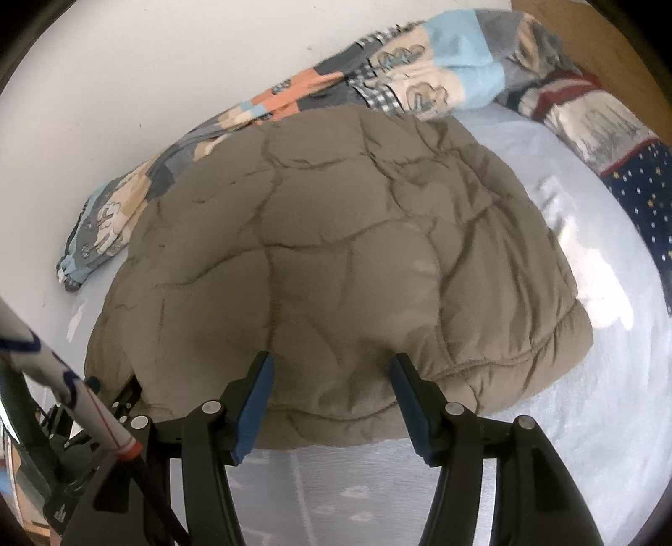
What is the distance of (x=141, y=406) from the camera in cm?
15.7

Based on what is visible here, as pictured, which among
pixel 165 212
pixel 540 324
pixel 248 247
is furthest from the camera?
pixel 165 212

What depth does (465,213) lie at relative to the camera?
16.0cm

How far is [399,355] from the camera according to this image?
0.357 feet

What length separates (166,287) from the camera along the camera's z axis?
0.166 meters

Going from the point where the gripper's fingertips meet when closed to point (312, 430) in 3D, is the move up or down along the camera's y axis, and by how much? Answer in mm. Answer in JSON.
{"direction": "down", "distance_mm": 41}

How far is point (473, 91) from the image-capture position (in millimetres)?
324

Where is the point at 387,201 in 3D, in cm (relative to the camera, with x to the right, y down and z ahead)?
(3.8, -6.0, 16.5)

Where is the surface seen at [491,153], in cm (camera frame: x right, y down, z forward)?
(15.9, -13.6, 19.4)

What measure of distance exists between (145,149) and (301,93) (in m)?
0.830

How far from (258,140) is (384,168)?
12.6 centimetres

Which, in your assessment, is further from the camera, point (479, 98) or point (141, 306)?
point (479, 98)

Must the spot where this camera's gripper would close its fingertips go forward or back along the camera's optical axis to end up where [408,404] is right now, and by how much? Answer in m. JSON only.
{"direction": "back", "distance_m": 0.044}

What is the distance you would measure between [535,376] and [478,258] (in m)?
0.080

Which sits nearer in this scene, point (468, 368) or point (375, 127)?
point (468, 368)

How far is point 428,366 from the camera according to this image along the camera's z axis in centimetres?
12.0

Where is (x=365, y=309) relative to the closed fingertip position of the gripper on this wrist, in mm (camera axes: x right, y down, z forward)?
(16, -26, 2)

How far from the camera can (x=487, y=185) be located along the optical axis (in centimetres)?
17.6

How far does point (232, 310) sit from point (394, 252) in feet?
0.324

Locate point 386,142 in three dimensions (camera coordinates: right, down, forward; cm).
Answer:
(5.1, -13.8, 21.0)

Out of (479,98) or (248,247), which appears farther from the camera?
(479,98)

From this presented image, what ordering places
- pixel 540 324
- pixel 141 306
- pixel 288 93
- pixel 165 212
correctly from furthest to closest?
1. pixel 288 93
2. pixel 165 212
3. pixel 141 306
4. pixel 540 324

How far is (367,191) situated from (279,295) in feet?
0.309

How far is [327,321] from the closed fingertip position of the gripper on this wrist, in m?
0.021

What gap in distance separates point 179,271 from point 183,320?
0.120ft

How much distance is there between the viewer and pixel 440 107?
0.363 metres

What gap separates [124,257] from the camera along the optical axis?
1.764 feet
